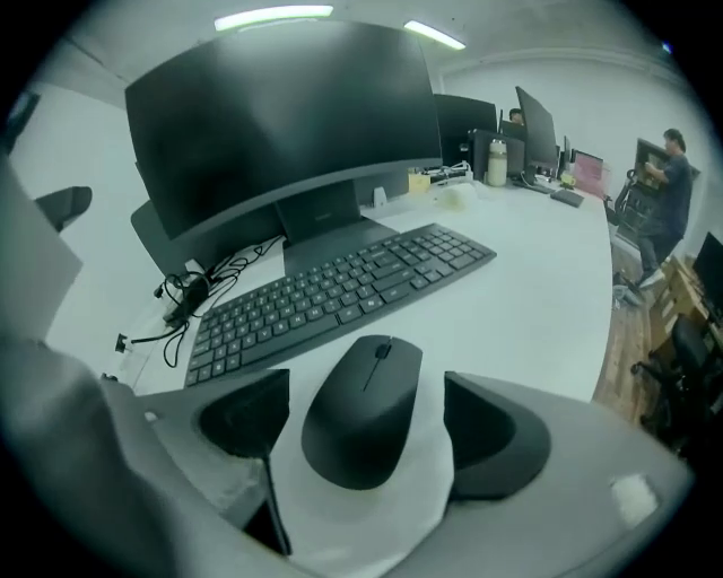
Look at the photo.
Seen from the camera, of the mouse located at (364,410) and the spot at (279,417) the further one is the mouse located at (364,410).
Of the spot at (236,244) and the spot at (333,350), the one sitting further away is the spot at (236,244).
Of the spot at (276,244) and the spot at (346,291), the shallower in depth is the spot at (346,291).
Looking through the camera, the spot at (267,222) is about 408 mm away.
